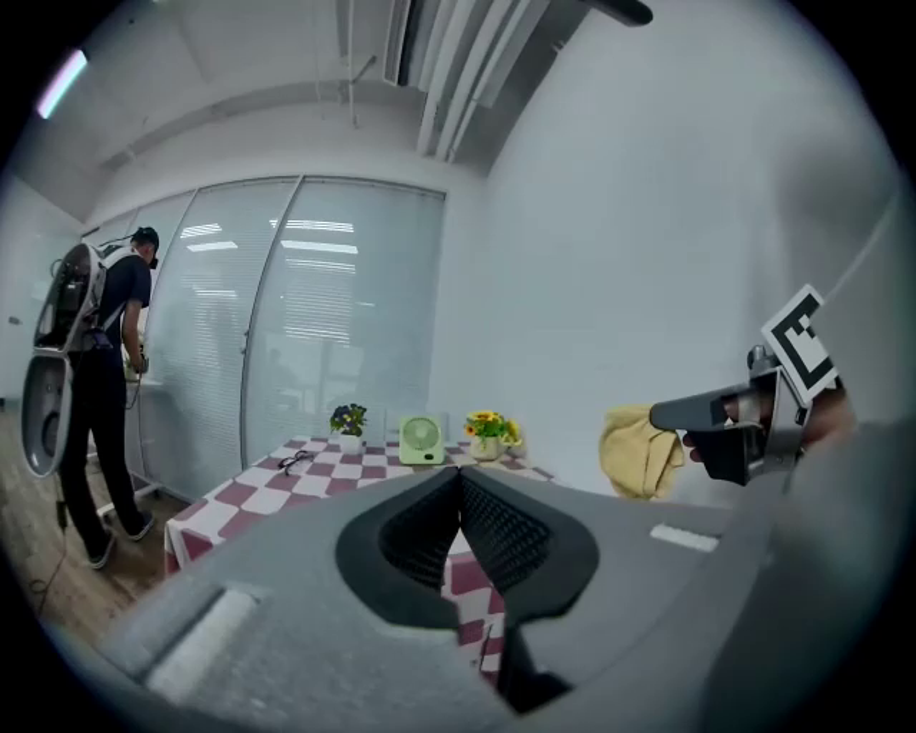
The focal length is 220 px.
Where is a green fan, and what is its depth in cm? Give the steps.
Position in the image: (418, 437)
Edge pixels: (398, 440), (442, 440)
Span in the image = 442 − 398 = 44 px
Actual span ≈ 13.3 cm
Depth = focal length × actual span / span in the image = 220 × 13.3 / 44 = 66.5 cm
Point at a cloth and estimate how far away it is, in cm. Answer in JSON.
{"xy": [639, 450], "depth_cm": 17.5}
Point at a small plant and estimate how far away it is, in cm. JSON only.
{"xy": [348, 425], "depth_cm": 58.1}
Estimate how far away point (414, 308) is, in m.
1.218
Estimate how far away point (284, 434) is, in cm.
97.4
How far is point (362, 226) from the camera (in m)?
1.168
